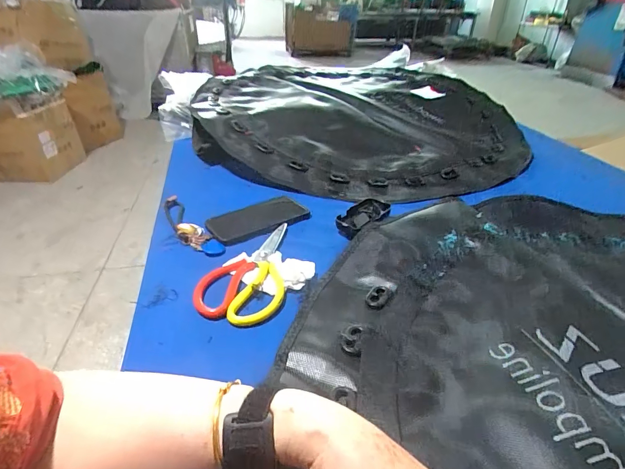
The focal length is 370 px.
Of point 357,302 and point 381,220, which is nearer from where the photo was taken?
point 357,302

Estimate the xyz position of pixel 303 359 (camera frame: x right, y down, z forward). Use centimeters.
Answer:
(-1.0, 13.3, 39.6)

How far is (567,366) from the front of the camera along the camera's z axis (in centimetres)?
35.8

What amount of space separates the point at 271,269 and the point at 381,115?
2.377 feet

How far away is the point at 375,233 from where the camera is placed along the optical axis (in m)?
0.567

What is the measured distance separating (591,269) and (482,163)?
1.238ft

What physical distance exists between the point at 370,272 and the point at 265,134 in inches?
18.87

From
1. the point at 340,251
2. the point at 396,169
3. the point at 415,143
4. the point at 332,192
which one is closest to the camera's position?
the point at 340,251

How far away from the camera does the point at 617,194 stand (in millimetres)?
801

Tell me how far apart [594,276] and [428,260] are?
0.764 ft

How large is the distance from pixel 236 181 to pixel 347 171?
9.31 inches

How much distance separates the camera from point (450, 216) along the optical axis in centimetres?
59.8

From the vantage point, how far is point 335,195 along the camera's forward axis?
0.717 m

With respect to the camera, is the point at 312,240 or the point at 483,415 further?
the point at 312,240

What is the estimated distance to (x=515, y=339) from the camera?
15.50 inches

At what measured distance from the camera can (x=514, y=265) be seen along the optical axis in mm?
498

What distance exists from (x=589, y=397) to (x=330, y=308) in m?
0.263

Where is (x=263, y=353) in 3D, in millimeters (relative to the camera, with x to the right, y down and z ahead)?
(-53, 130, 405)

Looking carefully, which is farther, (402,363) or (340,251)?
(340,251)

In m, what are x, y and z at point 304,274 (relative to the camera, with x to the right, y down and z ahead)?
(-0.010, 0.053, 0.490)

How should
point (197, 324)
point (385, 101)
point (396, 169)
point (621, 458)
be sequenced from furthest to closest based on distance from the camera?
point (385, 101), point (396, 169), point (197, 324), point (621, 458)

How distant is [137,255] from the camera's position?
181.5 cm

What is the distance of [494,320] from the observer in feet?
1.364
